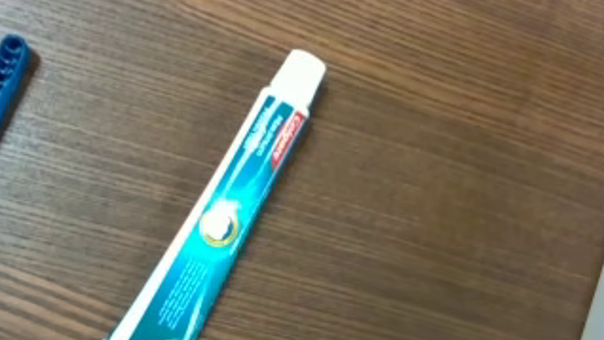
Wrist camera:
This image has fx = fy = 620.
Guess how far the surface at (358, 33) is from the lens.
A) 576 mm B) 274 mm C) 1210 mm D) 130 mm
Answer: B
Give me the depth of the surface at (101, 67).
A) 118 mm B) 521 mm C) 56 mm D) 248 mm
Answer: D
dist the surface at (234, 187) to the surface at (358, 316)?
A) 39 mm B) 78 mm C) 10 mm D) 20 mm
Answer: B
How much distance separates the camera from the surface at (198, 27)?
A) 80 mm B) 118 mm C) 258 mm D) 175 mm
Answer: C
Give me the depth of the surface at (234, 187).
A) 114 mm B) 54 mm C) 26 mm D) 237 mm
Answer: D
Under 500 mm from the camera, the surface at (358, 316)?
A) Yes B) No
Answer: A
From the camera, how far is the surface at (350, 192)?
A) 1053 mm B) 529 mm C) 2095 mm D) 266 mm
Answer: D
